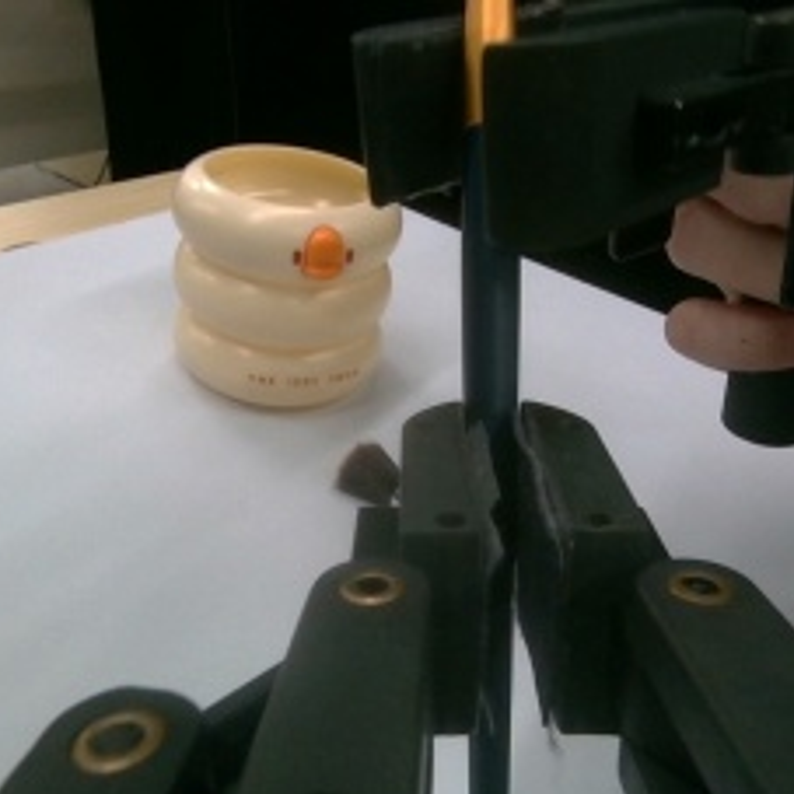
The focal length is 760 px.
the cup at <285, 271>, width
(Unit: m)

0.096 m.

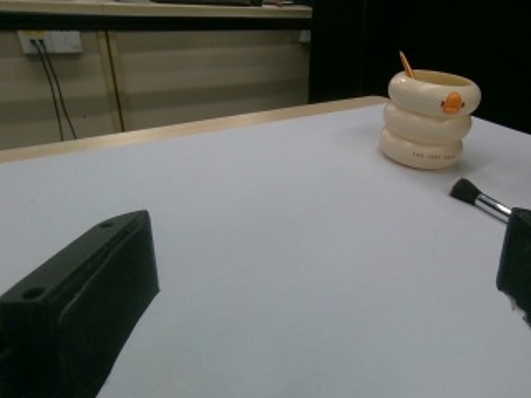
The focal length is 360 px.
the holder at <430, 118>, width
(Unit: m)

0.097 m.

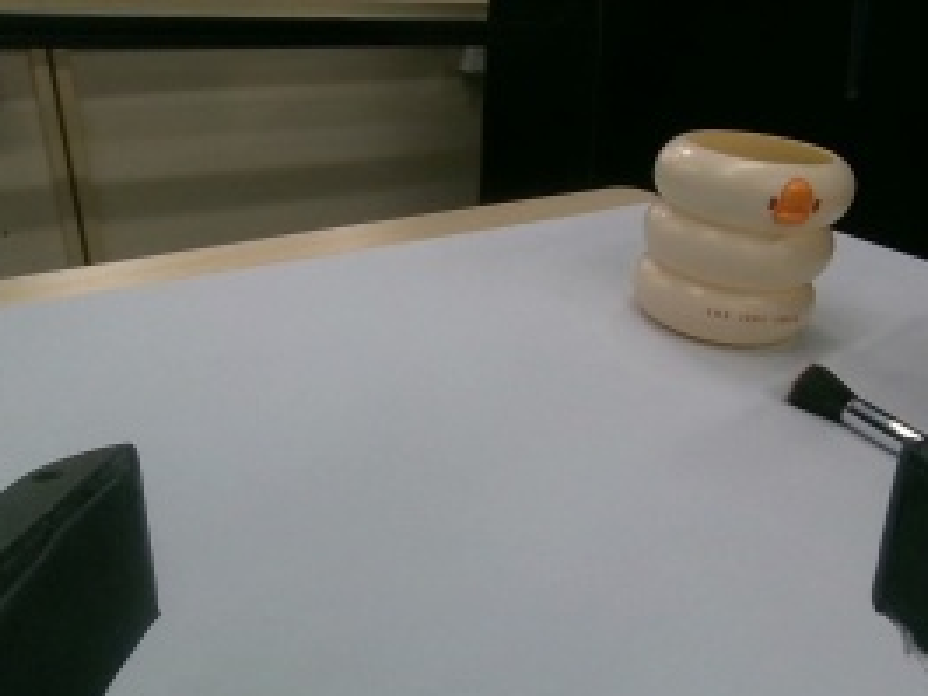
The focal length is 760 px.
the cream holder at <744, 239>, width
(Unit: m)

0.097 m.

